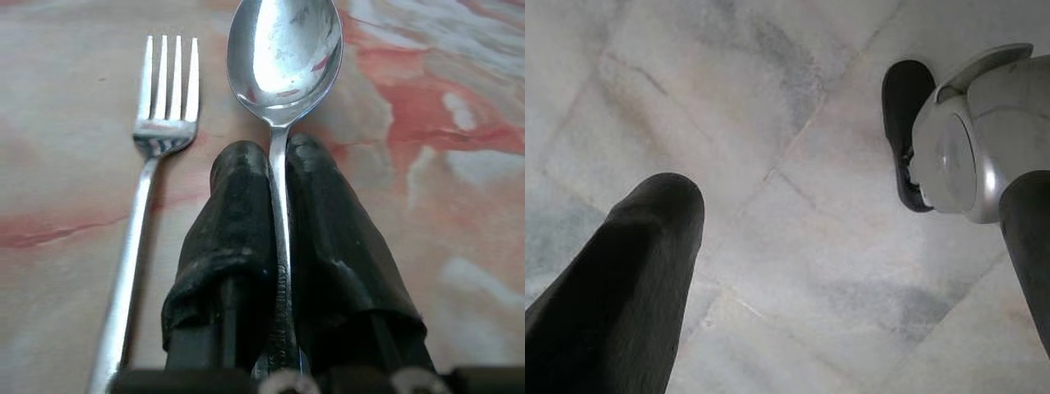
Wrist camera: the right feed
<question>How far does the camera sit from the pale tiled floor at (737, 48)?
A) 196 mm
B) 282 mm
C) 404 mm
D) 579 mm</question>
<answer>D)</answer>
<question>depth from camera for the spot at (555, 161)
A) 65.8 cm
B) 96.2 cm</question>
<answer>A)</answer>
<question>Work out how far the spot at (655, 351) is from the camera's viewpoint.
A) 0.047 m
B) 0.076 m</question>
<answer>B)</answer>
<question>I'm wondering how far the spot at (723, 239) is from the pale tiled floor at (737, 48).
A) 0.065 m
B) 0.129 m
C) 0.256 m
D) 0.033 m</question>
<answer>C)</answer>
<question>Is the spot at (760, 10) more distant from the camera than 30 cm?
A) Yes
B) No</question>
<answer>A)</answer>
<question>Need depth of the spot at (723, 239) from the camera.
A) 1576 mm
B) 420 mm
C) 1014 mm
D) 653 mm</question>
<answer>D)</answer>
